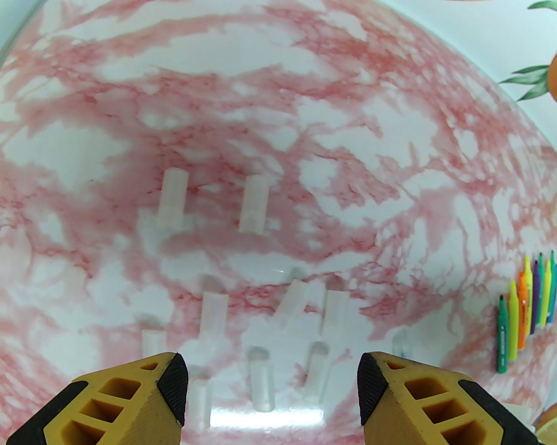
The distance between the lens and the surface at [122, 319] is 15.8 centimeters.
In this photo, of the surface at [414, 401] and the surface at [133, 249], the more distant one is the surface at [133, 249].
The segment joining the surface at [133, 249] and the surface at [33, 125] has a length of 12.9 centimeters.
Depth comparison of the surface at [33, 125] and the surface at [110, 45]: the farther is the surface at [110, 45].
